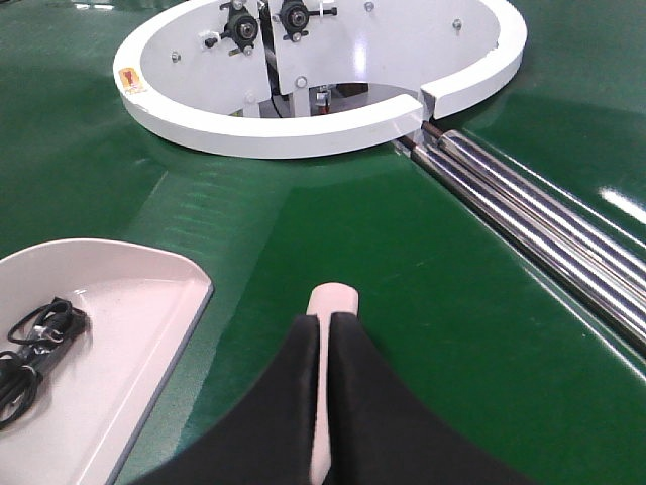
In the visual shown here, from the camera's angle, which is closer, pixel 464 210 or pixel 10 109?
pixel 464 210

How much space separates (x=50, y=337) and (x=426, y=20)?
86.2 cm

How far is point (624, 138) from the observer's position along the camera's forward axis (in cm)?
60.4

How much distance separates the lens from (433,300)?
0.44 meters

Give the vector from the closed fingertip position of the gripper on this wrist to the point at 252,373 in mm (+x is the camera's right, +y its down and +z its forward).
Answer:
(-56, 87, 277)

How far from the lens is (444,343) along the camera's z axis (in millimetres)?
407

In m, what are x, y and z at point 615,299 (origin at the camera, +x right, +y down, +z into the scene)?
(0.249, 0.063, 0.431)

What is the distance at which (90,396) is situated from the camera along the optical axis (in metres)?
0.39

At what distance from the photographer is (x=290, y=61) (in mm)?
1088

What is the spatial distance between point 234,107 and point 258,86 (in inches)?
2.81

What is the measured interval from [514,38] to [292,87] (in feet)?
1.74

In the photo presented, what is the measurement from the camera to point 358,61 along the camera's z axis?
3.587 ft

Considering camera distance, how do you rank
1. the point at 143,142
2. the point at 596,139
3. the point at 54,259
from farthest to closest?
the point at 143,142, the point at 596,139, the point at 54,259

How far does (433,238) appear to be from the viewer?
1.626ft

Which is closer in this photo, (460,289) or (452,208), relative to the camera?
(460,289)

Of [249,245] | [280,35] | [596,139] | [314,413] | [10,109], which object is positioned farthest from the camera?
[280,35]

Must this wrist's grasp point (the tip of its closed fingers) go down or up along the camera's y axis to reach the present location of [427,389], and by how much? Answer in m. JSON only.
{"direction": "down", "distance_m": 0.094}

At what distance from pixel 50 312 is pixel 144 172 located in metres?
0.23

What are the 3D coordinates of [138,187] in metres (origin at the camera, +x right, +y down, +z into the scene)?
(-0.217, -0.045, 0.588)

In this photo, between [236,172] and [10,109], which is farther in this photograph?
[10,109]

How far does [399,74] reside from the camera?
1075mm

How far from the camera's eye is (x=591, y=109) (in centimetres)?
65.7

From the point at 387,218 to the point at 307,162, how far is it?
0.14 meters

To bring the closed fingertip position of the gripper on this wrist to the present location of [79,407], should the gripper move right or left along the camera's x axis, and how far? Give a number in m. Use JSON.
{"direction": "left", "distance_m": 0.186}

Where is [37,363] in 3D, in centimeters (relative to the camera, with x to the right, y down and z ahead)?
(-22.3, 10.7, 39.3)

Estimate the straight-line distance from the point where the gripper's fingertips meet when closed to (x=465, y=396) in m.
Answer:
0.29

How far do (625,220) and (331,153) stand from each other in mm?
317
